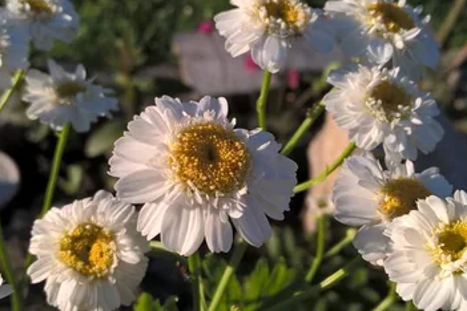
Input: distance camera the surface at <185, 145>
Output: Roughly 17.0 centimetres.
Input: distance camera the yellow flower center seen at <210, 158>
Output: Roughly 17.0 centimetres.
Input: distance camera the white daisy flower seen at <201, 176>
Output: Roughly 16.8 centimetres.
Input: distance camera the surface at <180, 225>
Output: Roughly 16.8 centimetres.
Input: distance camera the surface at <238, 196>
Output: Roughly 16.9 centimetres.
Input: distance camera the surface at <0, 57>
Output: Roughly 20.5 centimetres.
